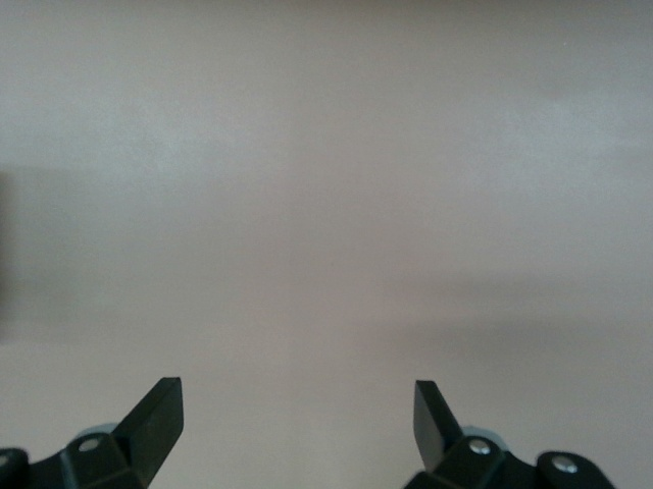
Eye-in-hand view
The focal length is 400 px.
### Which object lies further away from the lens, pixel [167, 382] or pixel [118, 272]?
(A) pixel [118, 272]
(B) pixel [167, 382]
A

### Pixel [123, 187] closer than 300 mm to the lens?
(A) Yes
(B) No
B

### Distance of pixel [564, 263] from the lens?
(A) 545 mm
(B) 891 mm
A

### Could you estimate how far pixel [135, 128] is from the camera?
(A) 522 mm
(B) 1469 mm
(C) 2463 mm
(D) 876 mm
A

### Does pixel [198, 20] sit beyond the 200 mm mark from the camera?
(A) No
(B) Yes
B

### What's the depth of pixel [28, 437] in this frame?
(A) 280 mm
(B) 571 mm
B

